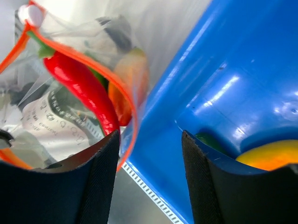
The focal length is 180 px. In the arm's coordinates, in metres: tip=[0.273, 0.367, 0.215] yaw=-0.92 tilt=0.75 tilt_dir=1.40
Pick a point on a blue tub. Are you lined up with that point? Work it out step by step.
Blue tub: at (223, 70)
Where the gripper would land if lowered straight down: (206, 85)
Gap right in the picture ≈ 0.024 m
Gap up in the picture ≈ 0.025 m
Picture right, in the arm's axes = (cos(yaw), sin(yaw)) = (cos(-0.92), sin(-0.92)) = (0.606, -0.796)
Picture up, in the arm's axes = (-sin(yaw), cos(yaw)) = (0.796, 0.606)
Move = gap right × picture right + gap up × picture up = 0.024 × (0.606, -0.796) + 0.025 × (0.796, 0.606) = (0.034, -0.004) m
New position = tip + move = (0.273, 0.367) + (0.034, -0.004) = (0.307, 0.363) m
Length of the move = √(0.034² + (-0.004)²) = 0.034 m
Lined up (within 0.02 m)? 0.034 ≥ 0.02, so no
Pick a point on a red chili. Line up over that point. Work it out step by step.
Red chili: at (84, 91)
Where the gripper would land if lowered straight down: (206, 85)
Gap right in the picture ≈ -0.063 m
Gap up in the picture ≈ 0.026 m (measured in the arm's xy plane; from this camera angle, the point appears below the landing spot)
Picture right, in the arm's axes = (cos(yaw), sin(yaw)) = (cos(-0.92), sin(-0.92)) = (0.606, -0.796)
Picture up, in the arm's axes = (-sin(yaw), cos(yaw)) = (0.796, 0.606)
Move = gap right × picture right + gap up × picture up = -0.063 × (0.606, -0.796) + 0.026 × (0.796, 0.606) = (-0.017, 0.066) m
New position = tip + move = (0.273, 0.367) + (-0.017, 0.066) = (0.256, 0.433) m
Length of the move = √((-0.017)² + 0.066²) = 0.068 m
Lined up before the move (within 0.02 m)? 0.068 ≥ 0.02, so no
